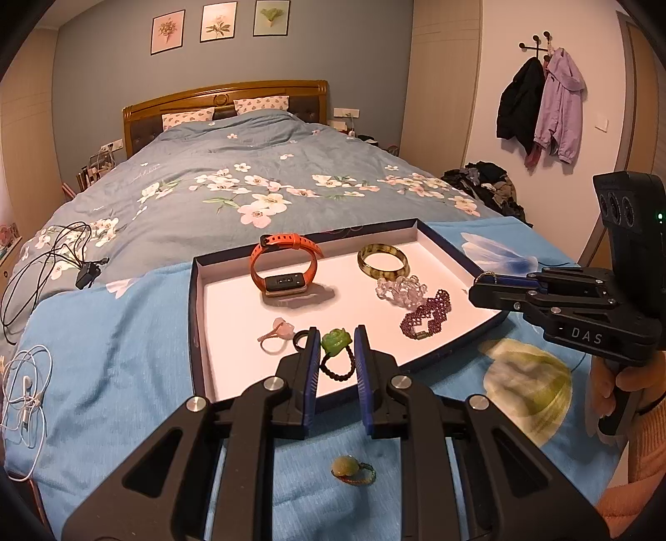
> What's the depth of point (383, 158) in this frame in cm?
111.3 cm.
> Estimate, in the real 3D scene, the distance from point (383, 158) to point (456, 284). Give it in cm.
98.8 cm.
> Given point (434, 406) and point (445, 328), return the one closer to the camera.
Point (434, 406).
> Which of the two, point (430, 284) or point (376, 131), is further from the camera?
Point (376, 131).
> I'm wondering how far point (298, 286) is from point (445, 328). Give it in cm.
15.3 cm.
